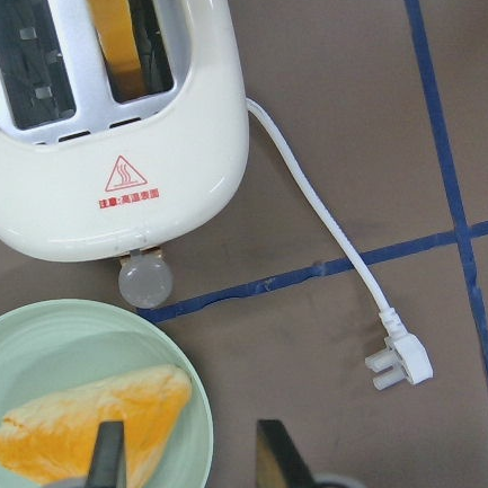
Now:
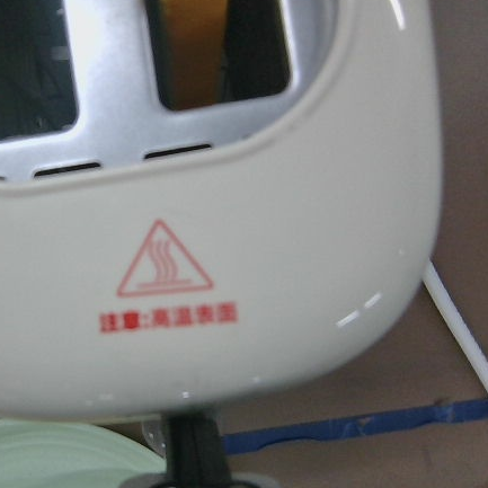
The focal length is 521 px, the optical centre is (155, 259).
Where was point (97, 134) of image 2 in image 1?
[86, 118]
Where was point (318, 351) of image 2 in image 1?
[198, 207]
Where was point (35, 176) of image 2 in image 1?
[59, 140]
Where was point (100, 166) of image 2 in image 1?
[90, 133]
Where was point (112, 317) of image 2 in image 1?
[104, 201]
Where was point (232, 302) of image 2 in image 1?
[156, 188]
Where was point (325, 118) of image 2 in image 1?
[189, 101]
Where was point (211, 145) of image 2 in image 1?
[140, 118]
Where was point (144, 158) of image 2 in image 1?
[110, 127]
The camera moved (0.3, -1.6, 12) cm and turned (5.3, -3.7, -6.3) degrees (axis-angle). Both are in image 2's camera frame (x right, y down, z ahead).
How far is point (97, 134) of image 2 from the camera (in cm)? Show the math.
Match in image 1: (86, 118)
Lens distortion: small
Corrected for the turn = (86, 118) rotated by (-5.3, 3.7, 6.3) degrees = (134, 164)
Parallax in x = 134 - 97 = 37 px
Pixels from centre = 134 - 155 = -21 px
Depth = (focal length * move right - pixels from centre * move ahead) / parallax = (521 * 0.3 - (-21) * 12) / 37 = (156.3 - (-252)) / 37 = 408.3 / 37 = 11.0 cm
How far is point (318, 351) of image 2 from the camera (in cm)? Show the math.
Match in image 1: (198, 207)
Lens distortion: small
Corrected for the turn = (198, 207) rotated by (-5.3, 3.7, 6.3) degrees = (235, 262)
Parallax in y = 262 - 351 = -89 px
Pixels from centre = 262 - 259 = 3 px
Depth = (focal length * move down - pixels from centre * move ahead) / parallax = (521 * (-1.6) - 3 * 12) / (-89) = (-833.6 - 36) / (-89) = -869.6 / (-89) = 9.8 cm
